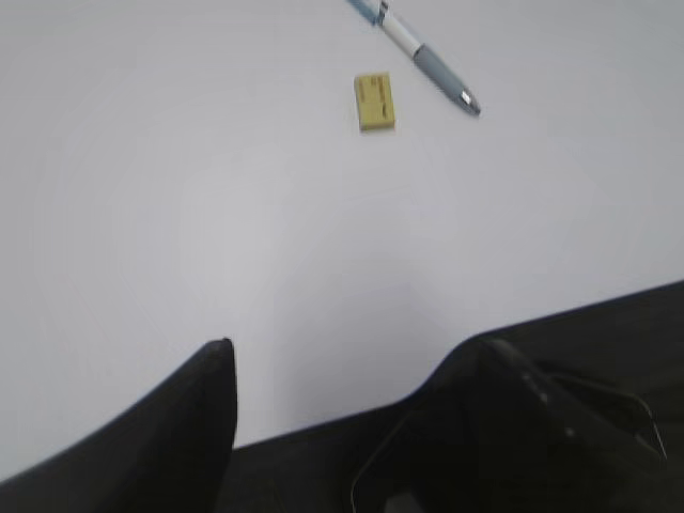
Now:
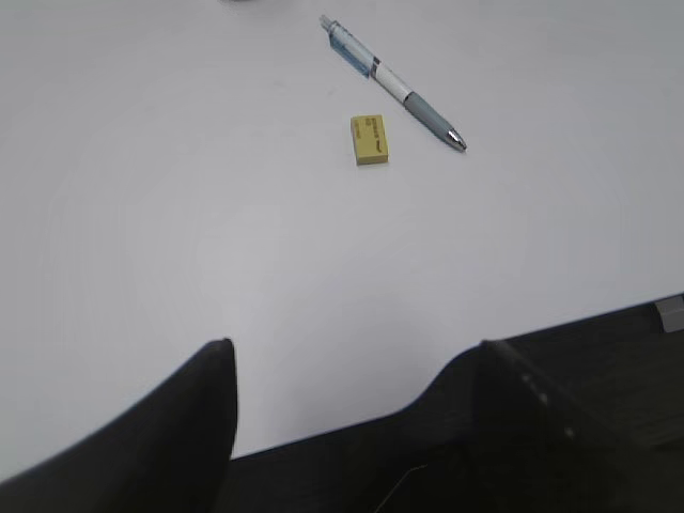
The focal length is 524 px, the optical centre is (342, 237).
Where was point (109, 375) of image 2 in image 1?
[102, 361]
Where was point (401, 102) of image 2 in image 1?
[411, 56]
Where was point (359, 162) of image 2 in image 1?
[363, 128]
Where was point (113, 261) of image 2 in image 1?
[99, 239]
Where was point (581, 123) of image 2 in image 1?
[608, 81]
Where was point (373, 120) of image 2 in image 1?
[379, 80]
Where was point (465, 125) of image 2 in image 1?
[480, 84]
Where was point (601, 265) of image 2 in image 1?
[619, 242]
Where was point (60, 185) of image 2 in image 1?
[35, 153]
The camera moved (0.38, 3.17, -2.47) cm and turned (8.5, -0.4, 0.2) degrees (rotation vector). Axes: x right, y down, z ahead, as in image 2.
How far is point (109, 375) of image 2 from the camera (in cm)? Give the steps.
In image 1: (102, 361)
Lens distortion: small
Without the rotation = (102, 361) rotated by (-8.5, 0.4, -0.2) degrees = (96, 447)
Shift in y = 447 - 375 = 72 px
Pixels from centre = 447 - 237 = 210 px
Depth = (focal length * move down - pixels from centre * move ahead) / shift = (524 * 3.17 - 210 * (-2.47)) / 72 = (1661.08 - (-518.7)) / 72 = 2179.78 / 72 = 30.3 cm
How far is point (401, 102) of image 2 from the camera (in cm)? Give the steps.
In image 1: (411, 56)
Lens distortion: small
Without the rotation = (411, 56) rotated by (-8.5, 0.4, -0.2) degrees = (412, 139)
Shift in y = 139 - 102 = 37 px
Pixels from centre = 139 - 237 = -98 px
Depth = (focal length * move down - pixels from centre * move ahead) / shift = (524 * 3.17 - (-98) * (-2.47)) / 37 = (1661.08 - 242.06) / 37 = 1419.02 / 37 = 38.4 cm
